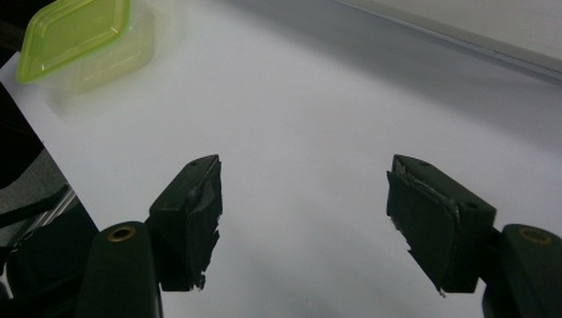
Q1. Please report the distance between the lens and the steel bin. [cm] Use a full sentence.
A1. I don't see the steel bin anywhere in the frame.

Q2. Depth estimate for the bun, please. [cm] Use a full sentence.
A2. I can't spot any bun.

